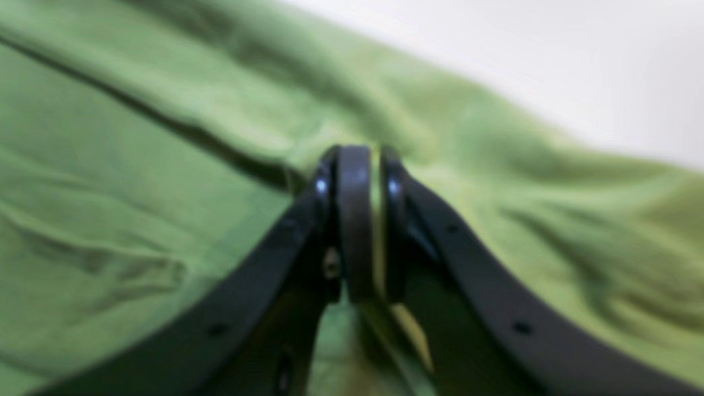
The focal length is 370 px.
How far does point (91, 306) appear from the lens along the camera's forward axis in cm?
13.9

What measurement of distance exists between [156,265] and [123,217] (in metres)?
0.02

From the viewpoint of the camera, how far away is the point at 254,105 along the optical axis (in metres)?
0.15

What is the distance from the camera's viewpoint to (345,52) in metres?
0.14

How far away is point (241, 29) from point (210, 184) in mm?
63

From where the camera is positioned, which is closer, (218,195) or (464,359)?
(464,359)

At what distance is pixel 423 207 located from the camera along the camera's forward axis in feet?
0.29

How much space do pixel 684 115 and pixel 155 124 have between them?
229 millimetres

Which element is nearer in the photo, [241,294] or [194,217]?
[241,294]

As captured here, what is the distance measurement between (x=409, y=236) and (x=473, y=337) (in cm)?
3.1

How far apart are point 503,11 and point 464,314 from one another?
0.15 metres

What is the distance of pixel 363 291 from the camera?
3.82 inches

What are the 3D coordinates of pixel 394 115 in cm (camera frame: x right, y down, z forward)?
(1.6, -3.1, 13.8)

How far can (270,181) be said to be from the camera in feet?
0.48

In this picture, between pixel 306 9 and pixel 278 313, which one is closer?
pixel 278 313

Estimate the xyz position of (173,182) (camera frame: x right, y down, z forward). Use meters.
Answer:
(-0.069, -0.006, 0.146)

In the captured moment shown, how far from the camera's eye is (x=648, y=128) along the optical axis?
0.516 ft

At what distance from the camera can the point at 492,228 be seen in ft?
0.44

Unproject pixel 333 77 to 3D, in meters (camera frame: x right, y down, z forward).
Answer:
(-0.007, -0.045, 0.139)

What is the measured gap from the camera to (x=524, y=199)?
0.444 feet

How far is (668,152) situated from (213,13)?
0.20m
